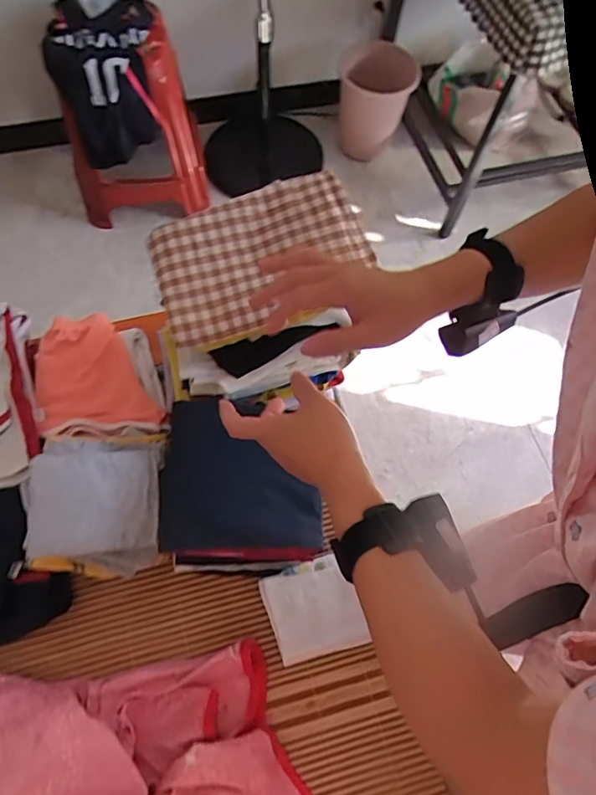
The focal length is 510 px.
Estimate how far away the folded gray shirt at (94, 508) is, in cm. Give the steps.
Opposite edges: (94, 440), (94, 576)
True size ~ 16.8 cm
Apparent size = 576 - 440 = 136 px
Depth = focal length * true size / apparent size = 510 * 16.8 / 136 = 63.0 cm
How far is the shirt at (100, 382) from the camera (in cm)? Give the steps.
Opposite edges: (36, 410), (165, 410)
True size ~ 20.7 cm
Apparent size = 165 - 36 = 129 px
Depth = focal length * true size / apparent size = 510 * 20.7 / 129 = 81.8 cm
